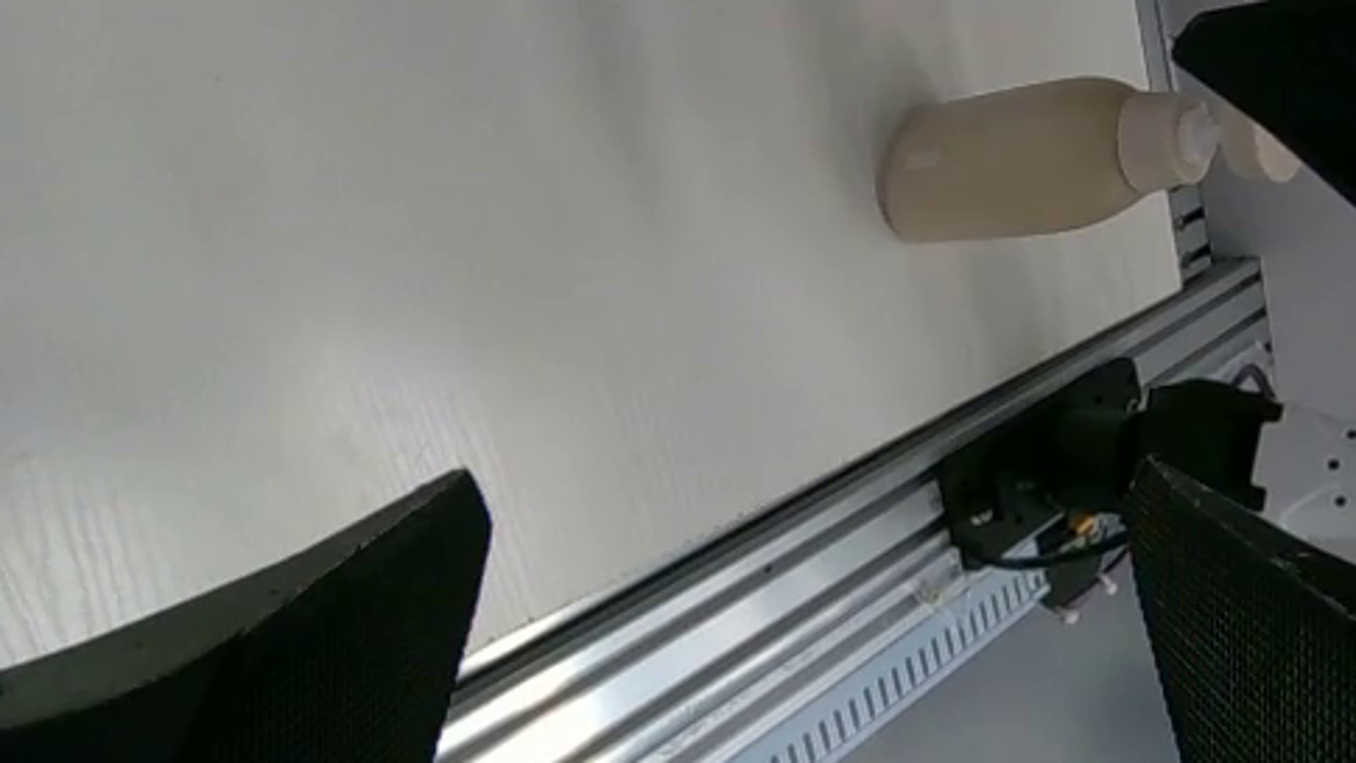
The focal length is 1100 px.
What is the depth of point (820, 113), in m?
0.56
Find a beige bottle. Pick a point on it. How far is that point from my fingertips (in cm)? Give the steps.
Where the fingertips would meet: pixel (801, 480), depth ~ 14.9 cm
Beige bottle: pixel (1049, 157), depth ~ 52.0 cm
Ahead = object depth - fingertip depth = 52.0 - 14.9 = 37.1 cm
Right of the fingertips ~ 11.4 cm
Down from the fingertips ~ -10.9 cm
Distance = sqrt(ahead**2 + right**2 + down**2) = sqrt(37.1**2 + 11.4**2 + (-10.9)**2) = 40.3 cm
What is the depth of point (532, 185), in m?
0.46
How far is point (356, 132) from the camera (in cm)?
40.6
